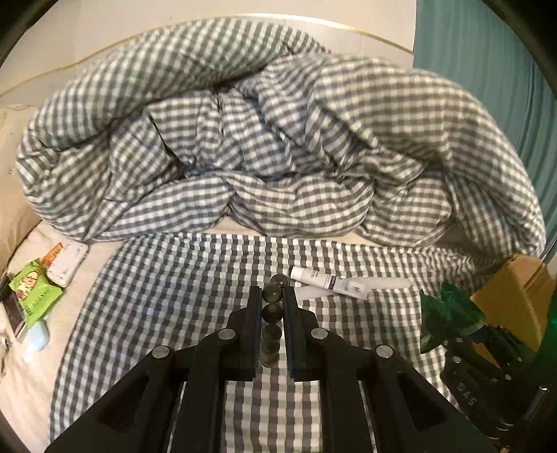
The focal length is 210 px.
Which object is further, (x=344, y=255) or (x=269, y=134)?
(x=344, y=255)

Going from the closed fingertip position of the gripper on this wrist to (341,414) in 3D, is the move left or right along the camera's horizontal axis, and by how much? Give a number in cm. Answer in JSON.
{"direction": "right", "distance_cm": 1.8}

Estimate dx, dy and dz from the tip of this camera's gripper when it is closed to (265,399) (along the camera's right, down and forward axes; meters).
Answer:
(-0.006, 0.140, 0.055)

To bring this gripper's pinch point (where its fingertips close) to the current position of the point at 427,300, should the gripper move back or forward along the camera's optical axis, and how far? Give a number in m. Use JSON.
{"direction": "forward", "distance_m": 0.031}

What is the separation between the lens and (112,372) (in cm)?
17.5

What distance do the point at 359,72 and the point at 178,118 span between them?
0.274 meters

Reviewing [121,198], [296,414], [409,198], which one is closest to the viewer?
[296,414]

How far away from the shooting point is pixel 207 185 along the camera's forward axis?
13.05 inches

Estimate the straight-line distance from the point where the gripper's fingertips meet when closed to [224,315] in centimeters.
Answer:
16.2

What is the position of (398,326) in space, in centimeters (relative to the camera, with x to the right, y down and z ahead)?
(18.6, 12.8, 25.4)

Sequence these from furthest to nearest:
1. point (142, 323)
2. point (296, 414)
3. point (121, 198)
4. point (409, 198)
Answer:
point (409, 198) > point (121, 198) > point (142, 323) > point (296, 414)

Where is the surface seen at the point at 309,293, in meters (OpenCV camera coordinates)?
(0.055, 0.077, 0.294)

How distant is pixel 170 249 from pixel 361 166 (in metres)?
0.334

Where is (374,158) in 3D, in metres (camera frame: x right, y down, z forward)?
(0.153, -0.119, 0.275)

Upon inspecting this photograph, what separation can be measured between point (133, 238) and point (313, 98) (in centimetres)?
36.6

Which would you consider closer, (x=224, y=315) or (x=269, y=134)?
(x=224, y=315)

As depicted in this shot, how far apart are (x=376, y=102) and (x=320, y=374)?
1.009 ft

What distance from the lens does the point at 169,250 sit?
33.2cm

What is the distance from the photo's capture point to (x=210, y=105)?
0.977 ft

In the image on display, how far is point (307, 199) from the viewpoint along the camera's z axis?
34.5 cm

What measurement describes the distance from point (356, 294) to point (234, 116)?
32.3 centimetres

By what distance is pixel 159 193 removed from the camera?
1.071ft

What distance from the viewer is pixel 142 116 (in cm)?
24.7

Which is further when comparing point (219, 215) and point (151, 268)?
point (219, 215)

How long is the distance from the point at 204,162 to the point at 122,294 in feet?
0.835

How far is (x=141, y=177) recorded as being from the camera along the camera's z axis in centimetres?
30.8

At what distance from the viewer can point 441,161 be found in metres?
0.257
